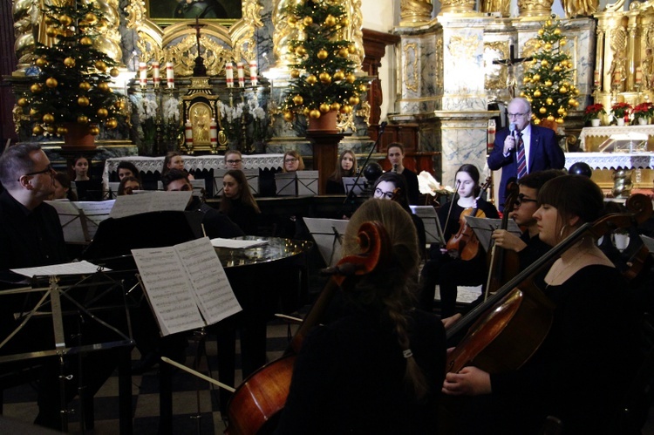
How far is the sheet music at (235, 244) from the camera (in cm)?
469.5
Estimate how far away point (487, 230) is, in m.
4.75
